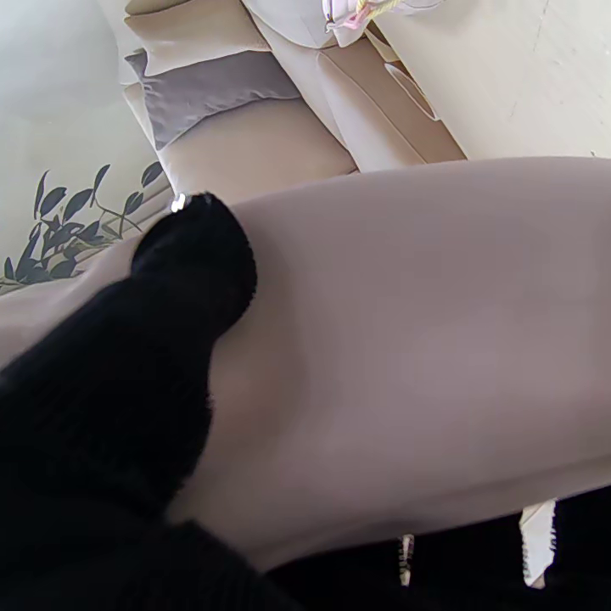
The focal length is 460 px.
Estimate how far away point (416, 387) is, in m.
0.093
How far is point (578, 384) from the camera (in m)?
0.090
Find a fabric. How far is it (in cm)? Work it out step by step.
Position in the image: (207, 87)
Edges: (145, 102), (273, 55)
Apparent size = sqrt((273 - 145)^2 + (102 - 55)^2) = 136 px
Actual size ≈ 18.8 cm
Depth = focal length * actual size / apparent size = 460 * 18.8 / 136 = 63.6 cm
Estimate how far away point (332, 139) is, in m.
0.559
